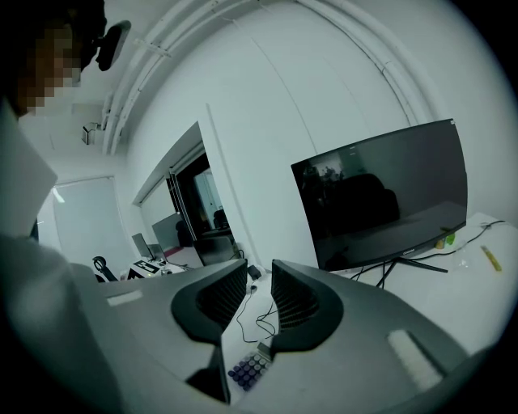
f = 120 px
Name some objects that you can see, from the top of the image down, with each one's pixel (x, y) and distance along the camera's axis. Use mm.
1. black office chair: [220, 220], 1053 mm
2. black office chair: [184, 235], 588 mm
3. black office chair: [210, 251], 722 mm

